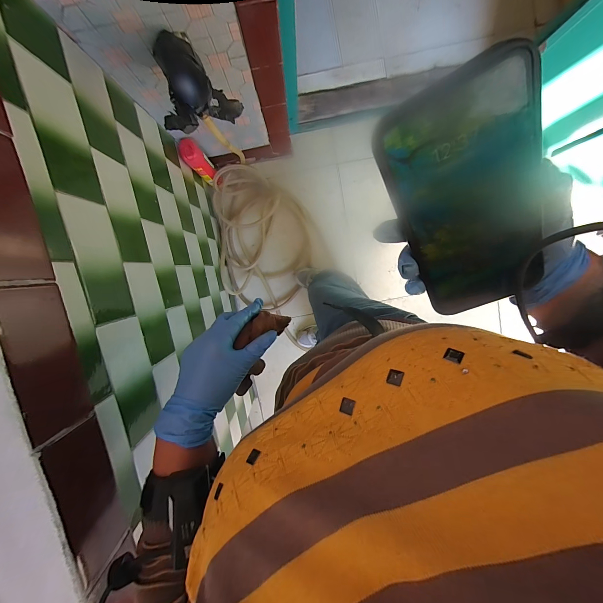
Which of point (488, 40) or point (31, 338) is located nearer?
point (31, 338)

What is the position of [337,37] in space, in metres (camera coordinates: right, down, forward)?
(0.151, -1.104, 1.132)

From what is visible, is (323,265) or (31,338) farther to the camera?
(323,265)

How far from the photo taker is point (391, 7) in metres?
1.10

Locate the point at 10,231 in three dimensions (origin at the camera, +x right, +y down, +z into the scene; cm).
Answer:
(-27.7, -6.7, 25.9)

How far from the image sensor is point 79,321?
38.2cm

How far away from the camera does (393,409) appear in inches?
6.57

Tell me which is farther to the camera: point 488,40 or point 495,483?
point 488,40

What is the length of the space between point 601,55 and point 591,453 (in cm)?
131.2

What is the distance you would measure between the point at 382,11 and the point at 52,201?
4.741 ft

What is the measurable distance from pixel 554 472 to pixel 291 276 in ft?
3.90

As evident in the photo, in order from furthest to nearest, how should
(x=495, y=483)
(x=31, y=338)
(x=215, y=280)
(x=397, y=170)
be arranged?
1. (x=215, y=280)
2. (x=31, y=338)
3. (x=397, y=170)
4. (x=495, y=483)

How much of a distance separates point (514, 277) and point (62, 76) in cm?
69.9

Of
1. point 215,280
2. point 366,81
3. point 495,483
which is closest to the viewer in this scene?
point 495,483

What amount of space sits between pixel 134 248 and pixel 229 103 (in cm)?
36.7

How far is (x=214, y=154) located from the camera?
104.7 cm

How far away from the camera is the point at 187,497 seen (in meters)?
0.23

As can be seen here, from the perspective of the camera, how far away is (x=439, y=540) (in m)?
0.12

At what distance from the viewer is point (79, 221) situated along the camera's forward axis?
426 mm

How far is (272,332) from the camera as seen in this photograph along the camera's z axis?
31.6 centimetres

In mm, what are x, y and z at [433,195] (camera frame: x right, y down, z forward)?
(82, -66, 169)

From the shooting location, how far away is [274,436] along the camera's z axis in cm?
19.9

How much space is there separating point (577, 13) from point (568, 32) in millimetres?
45
